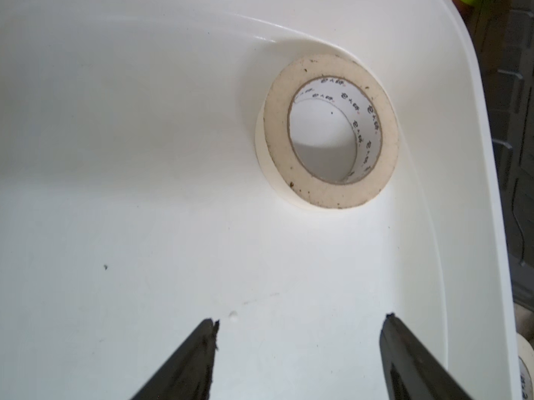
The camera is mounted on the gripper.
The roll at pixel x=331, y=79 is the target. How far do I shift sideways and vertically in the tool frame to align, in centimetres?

2 centimetres right / 7 centimetres up.

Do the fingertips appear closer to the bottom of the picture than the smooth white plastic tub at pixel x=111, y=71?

Yes.

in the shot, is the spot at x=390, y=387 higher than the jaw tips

No.

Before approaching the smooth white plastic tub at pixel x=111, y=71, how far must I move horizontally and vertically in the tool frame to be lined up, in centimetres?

13 centimetres left / 8 centimetres up.

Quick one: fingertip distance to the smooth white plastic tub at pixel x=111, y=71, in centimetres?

Roughly 20 centimetres.

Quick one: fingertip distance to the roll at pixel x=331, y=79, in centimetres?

Roughly 17 centimetres.

